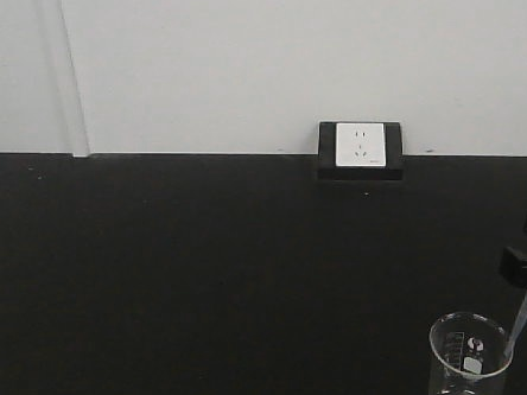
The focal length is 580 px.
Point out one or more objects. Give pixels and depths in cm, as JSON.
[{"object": "black socket mounting box", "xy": [394, 170], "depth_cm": 99.2}]
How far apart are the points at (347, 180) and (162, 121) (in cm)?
35.5
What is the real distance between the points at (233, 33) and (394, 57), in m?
0.277
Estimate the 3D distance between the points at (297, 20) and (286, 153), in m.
0.252
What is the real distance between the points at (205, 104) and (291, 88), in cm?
15.6
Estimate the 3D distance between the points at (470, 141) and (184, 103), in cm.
52.0
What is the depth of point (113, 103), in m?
1.050
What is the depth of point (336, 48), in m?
0.999
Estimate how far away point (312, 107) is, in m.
1.043
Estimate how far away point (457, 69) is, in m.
1.010
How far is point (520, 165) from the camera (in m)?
1.047
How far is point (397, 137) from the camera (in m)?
1.035
